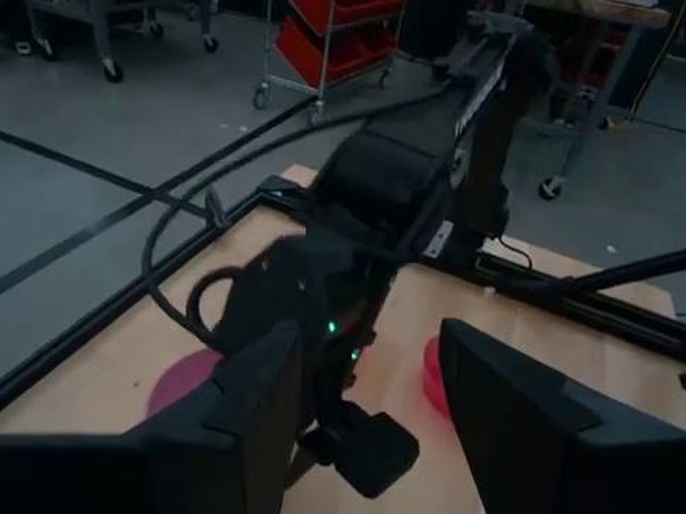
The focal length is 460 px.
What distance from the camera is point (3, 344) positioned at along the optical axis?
4.482ft

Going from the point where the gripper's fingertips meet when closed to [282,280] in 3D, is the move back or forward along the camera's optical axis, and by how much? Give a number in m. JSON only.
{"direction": "forward", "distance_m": 0.134}

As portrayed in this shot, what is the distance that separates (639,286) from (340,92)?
127.44 inches

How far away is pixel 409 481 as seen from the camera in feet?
1.57

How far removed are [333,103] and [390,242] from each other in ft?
11.14

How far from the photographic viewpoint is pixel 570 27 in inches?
136.17

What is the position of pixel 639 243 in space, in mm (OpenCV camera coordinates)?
(1573, -72, 2475)

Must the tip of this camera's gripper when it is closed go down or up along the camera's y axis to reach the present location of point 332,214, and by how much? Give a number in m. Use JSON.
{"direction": "up", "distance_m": 0.047}

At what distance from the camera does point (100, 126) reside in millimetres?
2654

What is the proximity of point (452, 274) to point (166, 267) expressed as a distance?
17.90 inches

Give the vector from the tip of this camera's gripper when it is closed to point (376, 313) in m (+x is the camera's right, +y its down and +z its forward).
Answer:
(0.014, 0.017, 0.193)

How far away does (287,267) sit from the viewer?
243mm

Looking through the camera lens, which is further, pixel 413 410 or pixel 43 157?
pixel 43 157

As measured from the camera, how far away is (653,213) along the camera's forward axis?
2791 mm

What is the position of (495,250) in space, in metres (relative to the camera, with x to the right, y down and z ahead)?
(0.273, -0.011, 0.838)

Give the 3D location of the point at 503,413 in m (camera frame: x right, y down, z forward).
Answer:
(0.026, 0.026, 0.076)

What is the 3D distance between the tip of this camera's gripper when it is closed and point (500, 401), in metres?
0.04

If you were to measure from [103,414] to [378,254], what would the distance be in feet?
1.24

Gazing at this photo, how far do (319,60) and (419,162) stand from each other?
3129 mm

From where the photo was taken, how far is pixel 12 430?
44.8cm

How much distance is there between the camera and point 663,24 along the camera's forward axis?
236.1 centimetres

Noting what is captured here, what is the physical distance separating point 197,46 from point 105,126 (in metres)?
1.96

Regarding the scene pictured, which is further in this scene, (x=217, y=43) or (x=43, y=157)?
(x=217, y=43)

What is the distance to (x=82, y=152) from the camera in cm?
237.7

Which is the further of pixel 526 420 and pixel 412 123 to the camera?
pixel 412 123

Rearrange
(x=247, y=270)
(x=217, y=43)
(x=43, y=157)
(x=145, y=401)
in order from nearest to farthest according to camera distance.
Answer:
(x=247, y=270) → (x=145, y=401) → (x=43, y=157) → (x=217, y=43)

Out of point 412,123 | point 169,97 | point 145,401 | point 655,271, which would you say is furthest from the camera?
point 169,97
